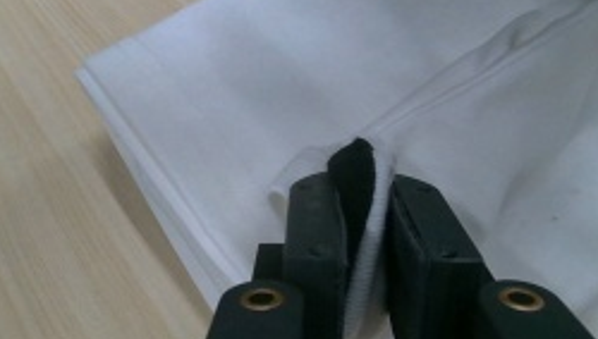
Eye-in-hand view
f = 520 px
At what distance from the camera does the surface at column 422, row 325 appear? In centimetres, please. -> about 7.5cm
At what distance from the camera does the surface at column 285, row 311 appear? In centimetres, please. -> about 6.8cm
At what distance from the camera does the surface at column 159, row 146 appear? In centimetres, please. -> about 16.2cm
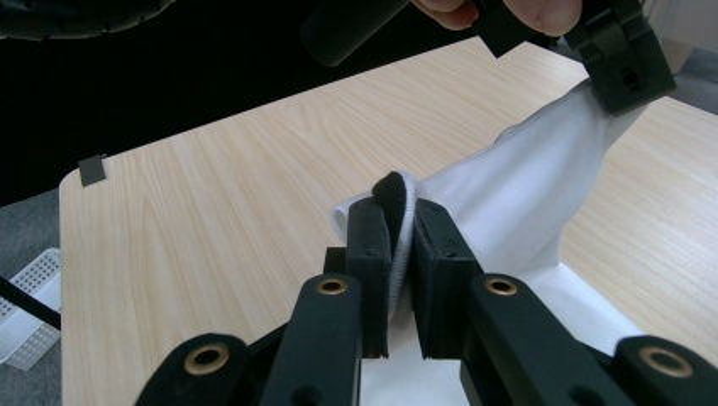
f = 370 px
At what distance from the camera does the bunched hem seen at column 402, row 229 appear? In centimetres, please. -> about 9.3cm
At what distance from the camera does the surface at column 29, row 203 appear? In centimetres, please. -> about 128.9cm
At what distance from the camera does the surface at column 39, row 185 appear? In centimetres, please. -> about 112.7cm
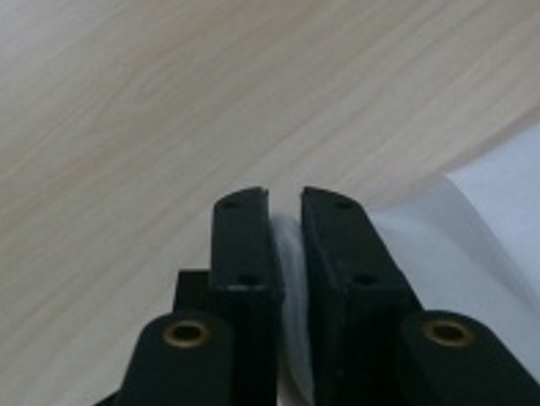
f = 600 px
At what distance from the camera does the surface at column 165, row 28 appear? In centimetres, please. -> about 29.4cm
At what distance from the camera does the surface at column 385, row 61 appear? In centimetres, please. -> about 27.5cm
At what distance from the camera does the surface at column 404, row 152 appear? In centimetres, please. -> about 25.6cm
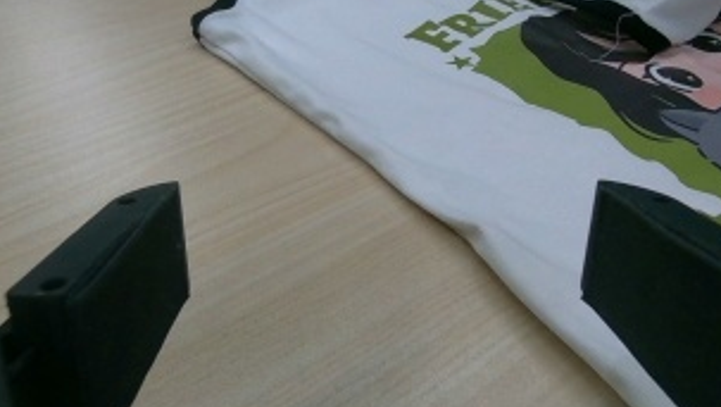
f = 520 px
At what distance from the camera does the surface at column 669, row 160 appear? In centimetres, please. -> about 19.0cm
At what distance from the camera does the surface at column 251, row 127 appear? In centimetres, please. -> about 21.4cm
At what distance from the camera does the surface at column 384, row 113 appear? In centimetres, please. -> about 21.5cm
